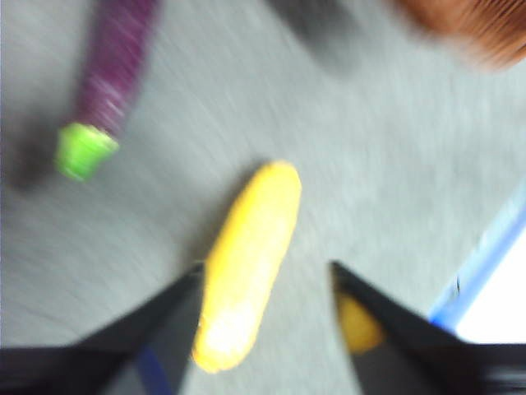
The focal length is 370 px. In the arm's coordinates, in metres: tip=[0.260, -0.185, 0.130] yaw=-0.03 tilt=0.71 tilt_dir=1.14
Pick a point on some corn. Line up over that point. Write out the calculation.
Corn: at (247, 263)
Where the gripper would land: (224, 286)
Gap right in the image: about 0.014 m
Gap up in the image: about 0.012 m
Image right, in the arm's axes = (cos(yaw), sin(yaw)) = (cos(-0.03), sin(-0.03)) = (1.000, -0.030)
Image up, in the arm's axes = (-sin(yaw), cos(yaw)) = (0.030, 1.000)
Move = gap right * image right + gap up * image up = 0.014 * (1.000, -0.030) + 0.012 * (0.030, 1.000) = (0.014, 0.012) m
New position = tip + move = (0.260, -0.185) + (0.014, 0.012) = (0.274, -0.173) m
Distance to move = sqrt(0.014^2 + 0.012^2) = 0.018 m
Lined up before the move (within 0.02 m)? 0.018 < 0.02, so yes
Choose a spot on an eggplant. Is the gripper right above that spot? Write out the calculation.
Eggplant: at (116, 74)
Where the gripper would land: (224, 286)
Gap right in the image: about -0.067 m
Gap up in the image: about 0.124 m
Image right, in the arm's axes = (cos(yaw), sin(yaw)) = (cos(-0.03), sin(-0.03)) = (1.000, -0.030)
Image up, in the arm's axes = (-sin(yaw), cos(yaw)) = (0.030, 1.000)
Move = gap right * image right + gap up * image up = -0.067 * (1.000, -0.030) + 0.124 * (0.030, 1.000) = (-0.063, 0.126) m
New position = tip + move = (0.260, -0.185) + (-0.063, 0.126) = (0.197, -0.059) m
Distance to move = sqrt((-0.063)^2 + 0.126^2) = 0.141 m
Lined up (within 0.02 m)? 0.141 >= 0.02, so no
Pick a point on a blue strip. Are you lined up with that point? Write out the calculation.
Blue strip: at (485, 248)
Where the gripper would land: (224, 286)
Gap right in the image: about 0.241 m
Gap up in the image: about 0.038 m
Image right, in the arm's axes = (cos(yaw), sin(yaw)) = (cos(-0.03), sin(-0.03)) = (1.000, -0.030)
Image up, in the arm's axes = (-sin(yaw), cos(yaw)) = (0.030, 1.000)
Move = gap right * image right + gap up * image up = 0.241 * (1.000, -0.030) + 0.038 * (0.030, 1.000) = (0.242, 0.031) m
New position = tip + move = (0.260, -0.185) + (0.242, 0.031) = (0.502, -0.154) m
Distance to move = sqrt(0.242^2 + 0.031^2) = 0.244 m
Lined up (within 0.02 m)? 0.244 >= 0.02, so no
